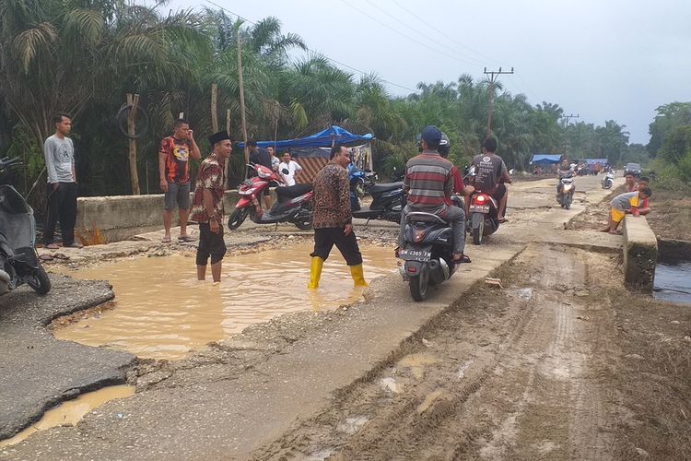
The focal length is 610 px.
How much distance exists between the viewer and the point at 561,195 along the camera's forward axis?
17.0 meters

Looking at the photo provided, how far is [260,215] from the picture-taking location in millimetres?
10344

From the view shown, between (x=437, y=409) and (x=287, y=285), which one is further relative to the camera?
(x=287, y=285)

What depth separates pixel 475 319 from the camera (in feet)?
17.1

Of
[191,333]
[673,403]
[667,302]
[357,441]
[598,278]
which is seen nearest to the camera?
[357,441]

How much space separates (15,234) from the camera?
5.19 metres

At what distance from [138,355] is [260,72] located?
13.7m

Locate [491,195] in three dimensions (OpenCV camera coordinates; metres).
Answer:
(2.21, -0.54, 9.20)

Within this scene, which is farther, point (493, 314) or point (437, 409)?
point (493, 314)

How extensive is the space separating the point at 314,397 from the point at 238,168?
1516 cm

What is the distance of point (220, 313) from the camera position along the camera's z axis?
5.41 m

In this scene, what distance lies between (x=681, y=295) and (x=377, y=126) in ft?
64.1

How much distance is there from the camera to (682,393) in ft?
11.8

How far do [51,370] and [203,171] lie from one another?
9.58ft

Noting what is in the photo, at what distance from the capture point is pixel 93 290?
18.0 feet

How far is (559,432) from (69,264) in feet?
19.4

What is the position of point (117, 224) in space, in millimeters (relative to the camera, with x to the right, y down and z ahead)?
(-3609, -95, 9625)

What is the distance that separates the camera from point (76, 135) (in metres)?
13.6

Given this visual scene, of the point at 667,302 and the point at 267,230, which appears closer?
the point at 667,302

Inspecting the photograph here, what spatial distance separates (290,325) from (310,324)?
0.16 metres

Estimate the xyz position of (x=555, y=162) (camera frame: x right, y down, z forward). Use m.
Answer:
(22.60, -7.30, 65.56)

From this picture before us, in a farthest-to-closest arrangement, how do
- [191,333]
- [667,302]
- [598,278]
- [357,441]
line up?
[598,278], [667,302], [191,333], [357,441]

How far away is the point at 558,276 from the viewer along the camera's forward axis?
730 centimetres
